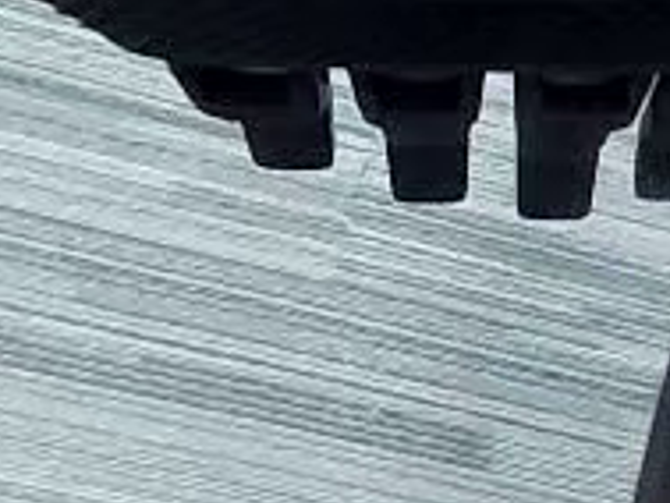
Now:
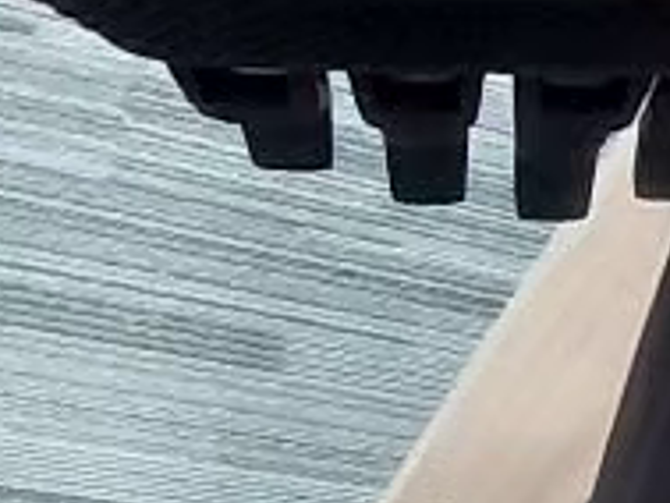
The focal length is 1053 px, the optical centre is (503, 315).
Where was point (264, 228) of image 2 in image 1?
[473, 329]
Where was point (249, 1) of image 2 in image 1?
on the gripper
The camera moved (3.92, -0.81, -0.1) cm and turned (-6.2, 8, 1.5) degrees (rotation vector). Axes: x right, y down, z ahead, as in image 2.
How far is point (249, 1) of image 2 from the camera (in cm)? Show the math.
Same point in image 1: it moves with the camera, so can't triangulate
Depth by eye ≈ 6.3 cm
